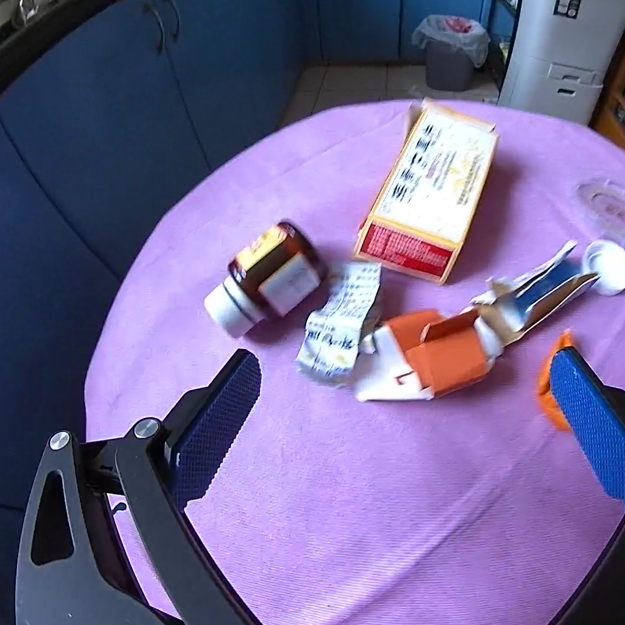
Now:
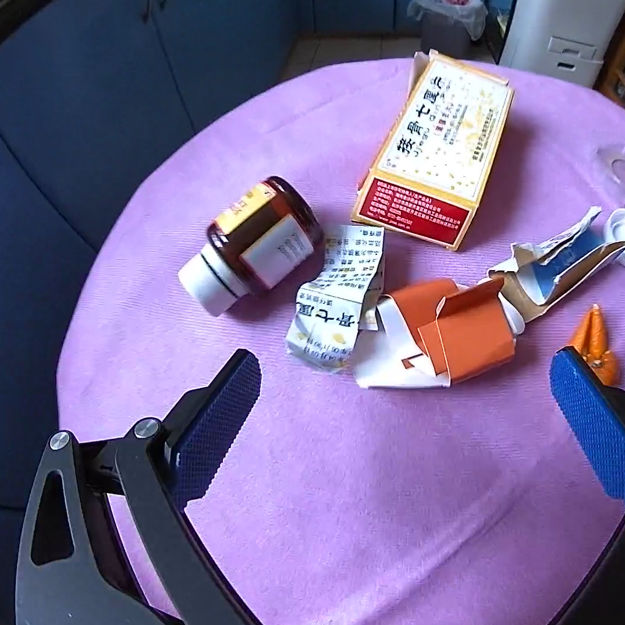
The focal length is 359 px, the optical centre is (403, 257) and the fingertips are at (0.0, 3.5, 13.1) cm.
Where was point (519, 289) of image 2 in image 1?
[499, 317]
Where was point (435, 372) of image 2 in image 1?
[421, 388]
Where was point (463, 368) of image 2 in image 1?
[443, 385]
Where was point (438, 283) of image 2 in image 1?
[426, 313]
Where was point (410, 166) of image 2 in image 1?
[403, 211]
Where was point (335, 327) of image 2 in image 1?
[338, 350]
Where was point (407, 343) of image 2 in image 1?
[398, 363]
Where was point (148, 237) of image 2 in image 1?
[171, 268]
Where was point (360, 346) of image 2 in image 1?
[359, 366]
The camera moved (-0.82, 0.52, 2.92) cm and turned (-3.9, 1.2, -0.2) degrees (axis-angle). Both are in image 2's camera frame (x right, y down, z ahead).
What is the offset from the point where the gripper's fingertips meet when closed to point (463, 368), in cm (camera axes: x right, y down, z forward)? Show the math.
Same point in image 1: (443, 385)
Lens distortion: small
With the camera's turn undone = (443, 385) rotated by (3.9, -1.2, 0.2) degrees = (434, 358)
Parallax in x = 434 - 463 = -29 px
Pixels from centre = 434 - 403 = 31 px
Depth = (focal length * move right - pixels from centre * move ahead) / parallax = (359 * (-0.82) - 31 * 2.92) / (-29) = (-294.38 - 90.52) / (-29) = -384.9 / (-29) = 13.3 cm
Right of the camera ~ 2.3 cm
Down from the camera ~ 4.3 cm
Offset = (right, down, depth) - fingertips = (2.3, 4.3, 13.3) - (0.0, 3.5, 13.1) = (2.3, 0.8, 0.2) cm
Would closing now pinch that exact spot? maybe
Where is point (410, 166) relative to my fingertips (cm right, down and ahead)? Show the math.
Same point in image 1: (403, 211)
Lens distortion: too large to triangulate
Depth by eye ~ 18.4 cm
Right of the camera = (x - centre x) * depth / focal length = (410 - 403) * 18.4 / 359 = 0.4 cm
Down from the camera = (y - centre y) * depth / focal length = (166 - 257) * 18.4 / 359 = -4.7 cm
Offset = (right, down, depth) - fingertips = (0.4, -4.7, 18.4) - (0.0, 3.5, 13.1) = (0.4, -8.2, 5.3) cm
Would closing now pinch that exact spot? no
